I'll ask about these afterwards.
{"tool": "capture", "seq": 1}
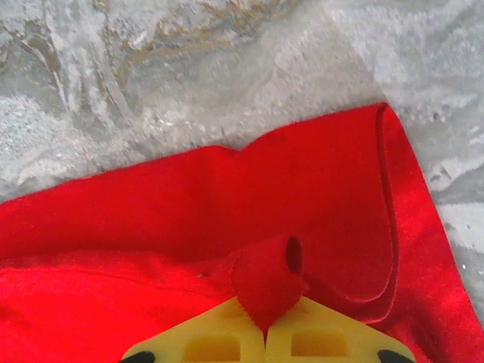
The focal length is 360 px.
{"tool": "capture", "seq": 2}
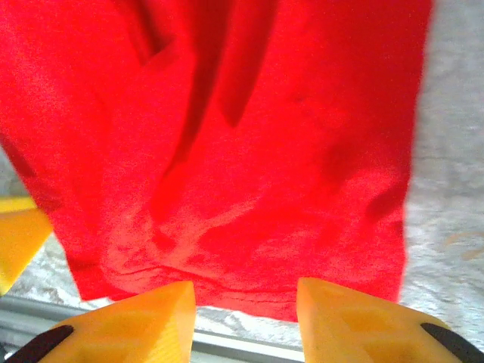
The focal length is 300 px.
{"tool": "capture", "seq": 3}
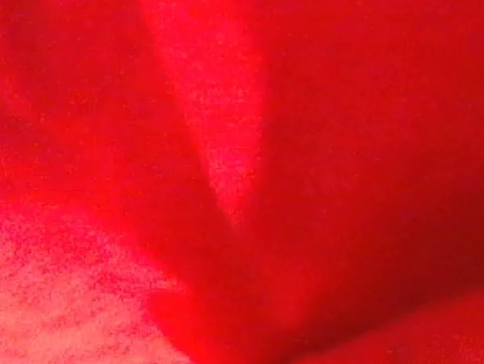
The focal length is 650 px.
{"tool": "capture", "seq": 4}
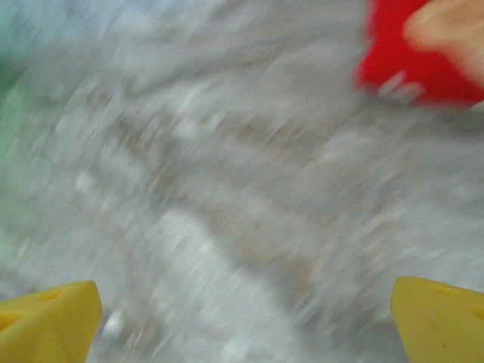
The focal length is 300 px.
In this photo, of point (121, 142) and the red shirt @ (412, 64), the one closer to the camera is the red shirt @ (412, 64).
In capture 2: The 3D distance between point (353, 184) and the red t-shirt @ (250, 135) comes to 4.4 centimetres.
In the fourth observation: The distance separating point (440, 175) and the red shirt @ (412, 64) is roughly 9.0 centimetres.
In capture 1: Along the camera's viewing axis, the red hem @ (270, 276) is 7.7 centimetres out.
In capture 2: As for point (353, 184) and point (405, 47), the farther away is point (353, 184).
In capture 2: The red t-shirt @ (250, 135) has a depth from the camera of 11.5 centimetres.
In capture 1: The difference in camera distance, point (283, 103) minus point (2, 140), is -9.2 centimetres.
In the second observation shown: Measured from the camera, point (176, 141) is 12.0 centimetres away.
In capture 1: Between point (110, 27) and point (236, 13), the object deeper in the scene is point (110, 27).
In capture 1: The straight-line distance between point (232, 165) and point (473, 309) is 11.4 centimetres.
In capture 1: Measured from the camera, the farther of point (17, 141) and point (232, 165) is point (17, 141).
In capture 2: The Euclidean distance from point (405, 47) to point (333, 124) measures 3.2 centimetres.
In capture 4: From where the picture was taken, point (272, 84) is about 31.8 centimetres away.
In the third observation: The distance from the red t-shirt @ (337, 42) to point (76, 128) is 3.1 centimetres.
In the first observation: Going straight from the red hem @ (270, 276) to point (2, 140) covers 23.3 centimetres.
